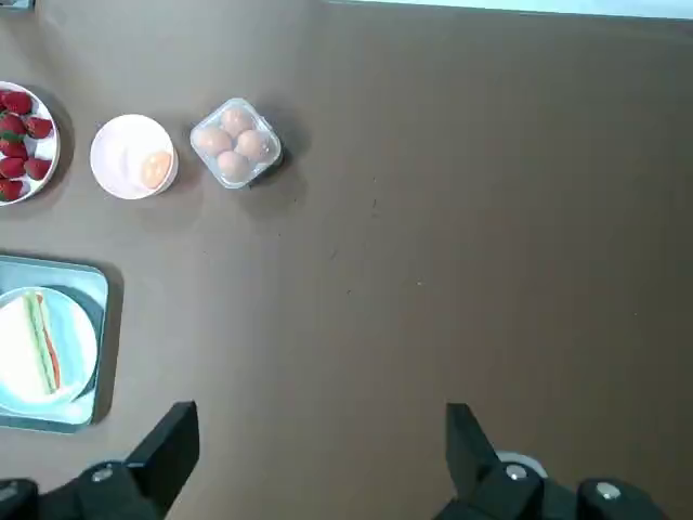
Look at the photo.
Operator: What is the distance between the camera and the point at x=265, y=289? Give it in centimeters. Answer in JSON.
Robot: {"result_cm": 62.1}
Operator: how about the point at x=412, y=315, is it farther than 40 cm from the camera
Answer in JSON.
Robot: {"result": true}
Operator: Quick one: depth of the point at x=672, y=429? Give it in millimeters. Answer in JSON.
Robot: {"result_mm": 607}
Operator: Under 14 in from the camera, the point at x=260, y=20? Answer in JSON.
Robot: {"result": false}
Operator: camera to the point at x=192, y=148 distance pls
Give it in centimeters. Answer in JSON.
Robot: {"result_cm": 62.5}
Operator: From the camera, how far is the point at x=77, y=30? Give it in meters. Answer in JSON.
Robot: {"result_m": 0.630}
